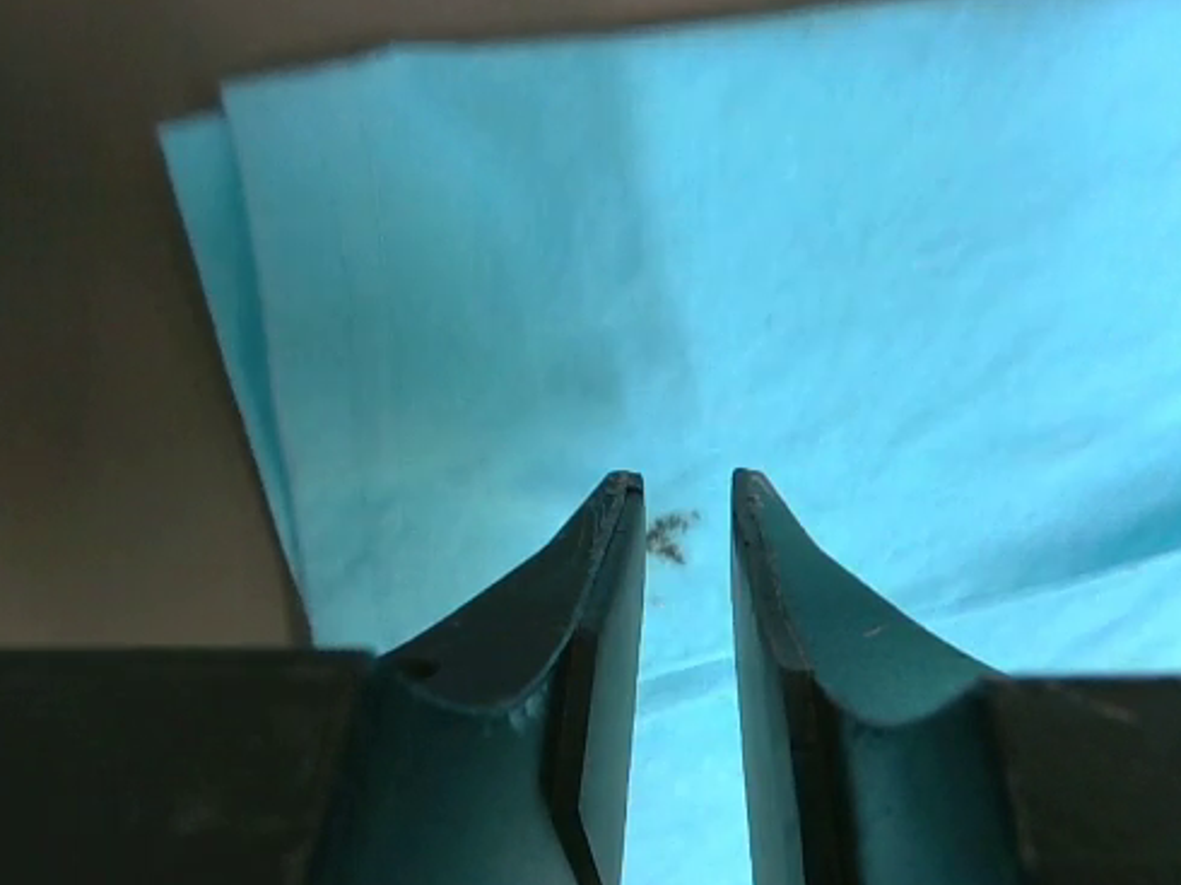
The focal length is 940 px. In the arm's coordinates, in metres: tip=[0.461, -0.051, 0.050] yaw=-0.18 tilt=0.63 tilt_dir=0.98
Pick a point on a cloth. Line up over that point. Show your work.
Cloth: at (1042, 273)
Where the gripper would land: (640, 429)
Error right in the picture ≈ 0.083 m
Error up in the picture ≈ 0.024 m
Picture right, in the arm's axes = (cos(yaw), sin(yaw)) = (cos(-0.18), sin(-0.18)) = (0.984, -0.179)
Picture up, in the arm's axes = (-sin(yaw), cos(yaw)) = (0.179, 0.984)
Move = error right × picture right + error up × picture up = 0.083 × (0.984, -0.179) + 0.024 × (0.179, 0.984) = (0.086, 0.009) m
Goal = tip + move = (0.461, -0.051) + (0.086, 0.009) = (0.547, -0.042) m
Distance to move = √(0.086² + 0.009²) = 0.086 m
Already lined up (within 0.02 m)? 0.086 ≥ 0.02, so no
